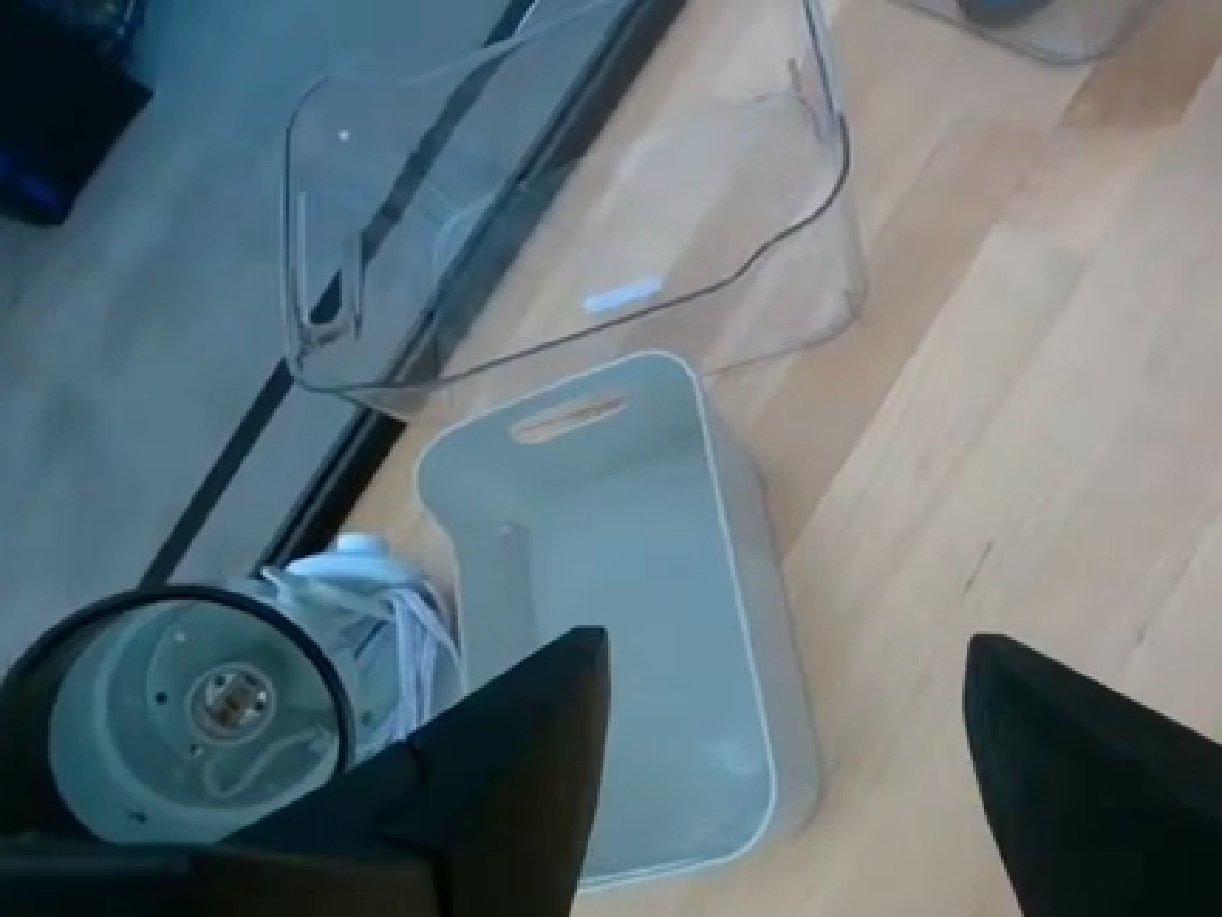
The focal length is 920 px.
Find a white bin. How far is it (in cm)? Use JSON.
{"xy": [592, 499], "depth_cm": 44.9}
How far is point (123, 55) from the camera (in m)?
2.476
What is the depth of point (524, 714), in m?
0.080
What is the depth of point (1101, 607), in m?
0.349
